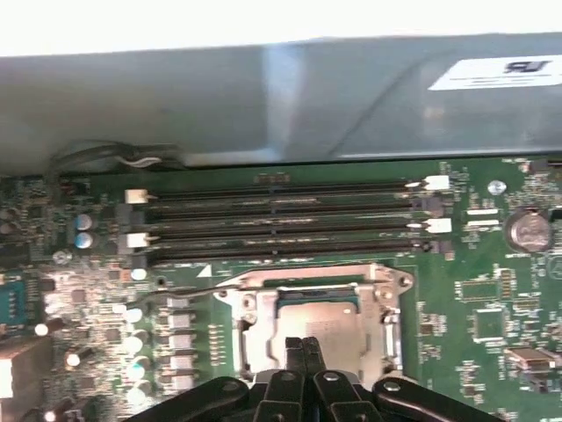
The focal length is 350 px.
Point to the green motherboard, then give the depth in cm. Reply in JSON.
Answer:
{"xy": [474, 291], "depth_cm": 18.3}

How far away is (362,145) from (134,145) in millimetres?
98

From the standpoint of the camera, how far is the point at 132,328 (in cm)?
17.7

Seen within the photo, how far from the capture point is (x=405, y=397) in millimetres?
99

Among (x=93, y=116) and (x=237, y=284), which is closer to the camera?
(x=93, y=116)

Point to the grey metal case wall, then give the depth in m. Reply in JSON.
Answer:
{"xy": [264, 105], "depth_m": 0.099}

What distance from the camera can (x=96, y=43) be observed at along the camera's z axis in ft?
0.209

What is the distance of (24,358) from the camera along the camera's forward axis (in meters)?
0.158

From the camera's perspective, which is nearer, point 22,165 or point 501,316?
point 22,165

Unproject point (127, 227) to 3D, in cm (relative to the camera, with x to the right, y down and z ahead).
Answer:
(-7.8, 0.6, 17.6)

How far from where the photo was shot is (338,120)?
107 mm

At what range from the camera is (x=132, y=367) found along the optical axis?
17.0 cm

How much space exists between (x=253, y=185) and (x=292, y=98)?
3.62 inches

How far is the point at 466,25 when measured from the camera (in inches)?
2.22

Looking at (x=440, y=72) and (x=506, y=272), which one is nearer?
(x=440, y=72)

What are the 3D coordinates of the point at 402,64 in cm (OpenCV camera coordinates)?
(2.4, -3.0, 6.8)

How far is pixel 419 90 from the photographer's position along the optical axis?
83 millimetres

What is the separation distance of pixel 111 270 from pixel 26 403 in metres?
0.073

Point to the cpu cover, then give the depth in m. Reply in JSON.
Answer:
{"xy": [253, 336], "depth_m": 0.173}

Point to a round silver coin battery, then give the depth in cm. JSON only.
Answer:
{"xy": [529, 230], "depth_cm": 17.7}

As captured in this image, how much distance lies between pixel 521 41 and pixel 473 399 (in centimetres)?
18.7
